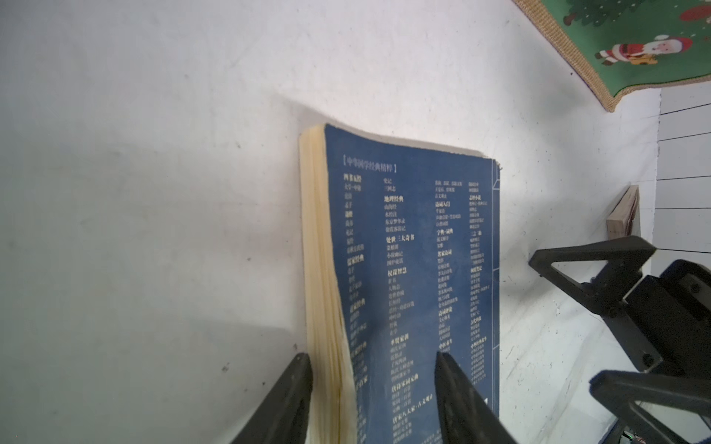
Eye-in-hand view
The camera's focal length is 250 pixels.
Between the spot at column 554, row 116 and the spot at column 293, row 403, the one that comes first in depth is the spot at column 293, row 403.
The spot at column 276, row 354 has a depth from the camera of 94 mm.
Of the pair the spot at column 601, row 54 and the spot at column 235, row 408, the one farther out is the spot at column 601, row 54.
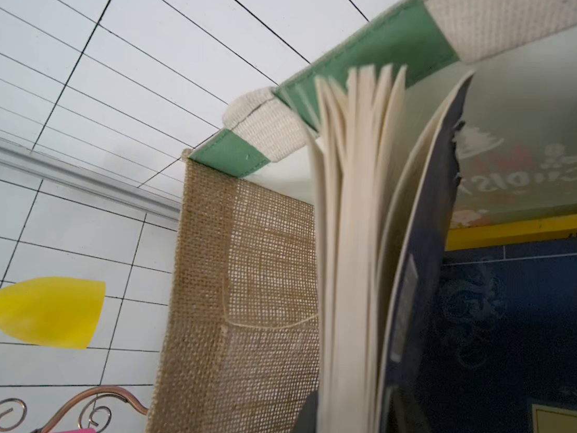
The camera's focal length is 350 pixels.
Between the spot at column 567, row 137 and the spot at column 195, row 29, the one that comes first in depth is the spot at column 567, row 137.
The spot at column 309, row 16 has a depth from the camera of 309 mm.
Of the pair the spot at column 37, row 261 and the spot at column 209, row 252, the one farther out is the spot at column 37, row 261.
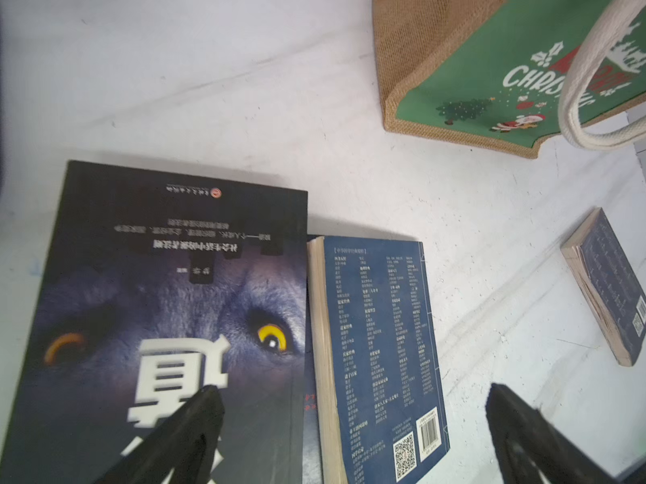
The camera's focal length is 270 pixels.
Between the spot at column 158, row 305 and the spot at column 496, row 72, the one that comes first in depth is the spot at column 158, row 305.
The spot at column 282, row 155 has a depth from the camera of 249 mm.
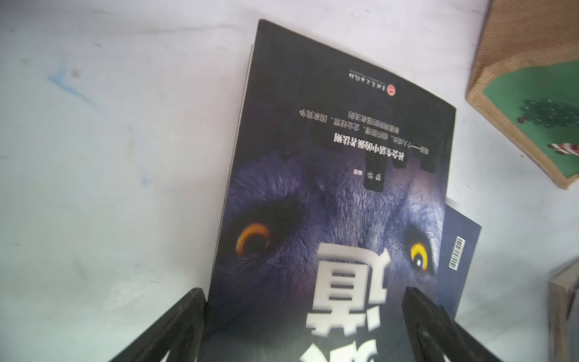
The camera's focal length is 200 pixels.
Between the spot at column 188, row 150 and the spot at column 538, row 99, the one that comes first in depth is the spot at column 188, row 150.
The spot at column 105, row 252 has a depth from the camera of 100 mm.
